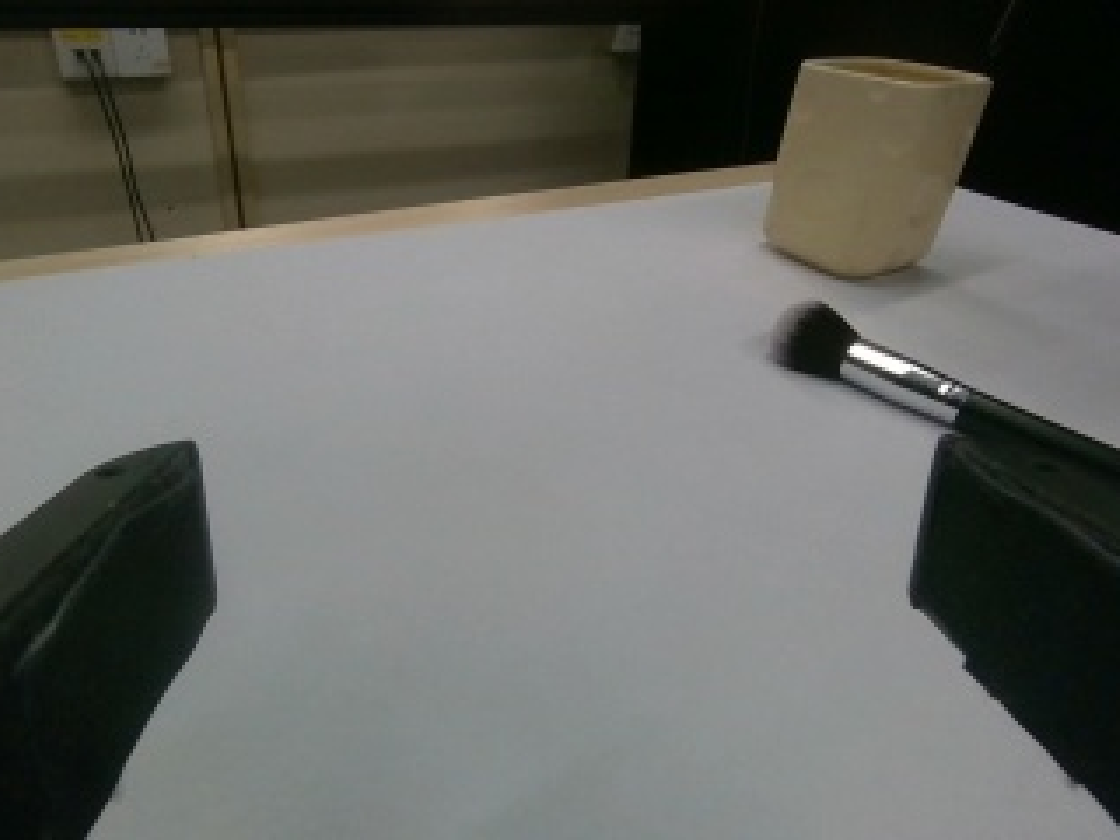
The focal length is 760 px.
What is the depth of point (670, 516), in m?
0.261
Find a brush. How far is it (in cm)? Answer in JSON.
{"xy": [817, 348], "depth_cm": 34.0}
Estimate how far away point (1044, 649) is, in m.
0.074
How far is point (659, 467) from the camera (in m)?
0.284
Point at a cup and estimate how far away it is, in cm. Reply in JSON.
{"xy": [887, 113], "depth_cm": 39.2}
